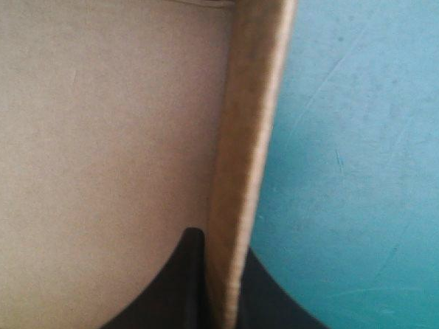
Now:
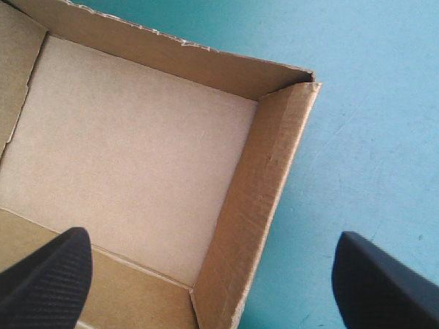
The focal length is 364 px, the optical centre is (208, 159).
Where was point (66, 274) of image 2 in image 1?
on the gripper
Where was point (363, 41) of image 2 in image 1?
out of view
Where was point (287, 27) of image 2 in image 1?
out of view
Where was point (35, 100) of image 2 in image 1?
out of view
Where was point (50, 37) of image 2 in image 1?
out of view
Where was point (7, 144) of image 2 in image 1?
out of view
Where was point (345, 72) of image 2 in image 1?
out of view
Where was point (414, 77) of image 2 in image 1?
out of view
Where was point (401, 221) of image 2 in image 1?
out of view
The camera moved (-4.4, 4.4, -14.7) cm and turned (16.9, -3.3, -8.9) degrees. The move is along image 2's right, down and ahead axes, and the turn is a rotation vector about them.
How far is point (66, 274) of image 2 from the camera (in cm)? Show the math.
Same point in image 1: it moves with the camera, so can't triangulate
Depth by eye ≈ 10.2 cm
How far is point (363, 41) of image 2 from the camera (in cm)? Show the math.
Same point in image 1: out of view, so can't triangulate
Depth by eye ≈ 31.6 cm
